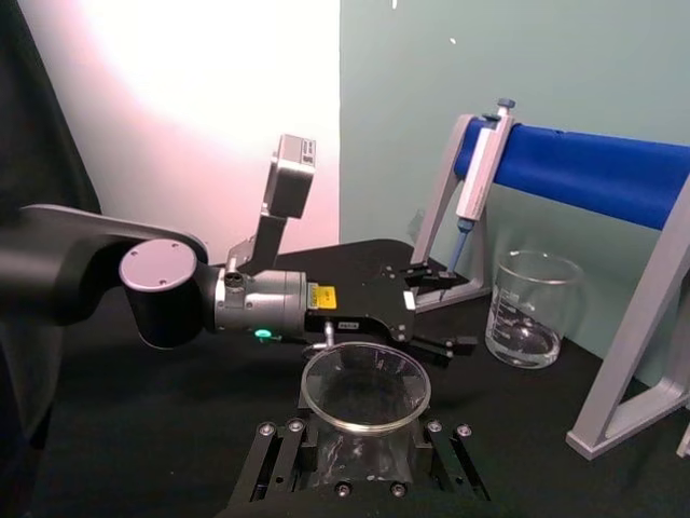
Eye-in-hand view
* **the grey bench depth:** Not in the image
* **the yellow sticker observed depth:** 14.6 inches
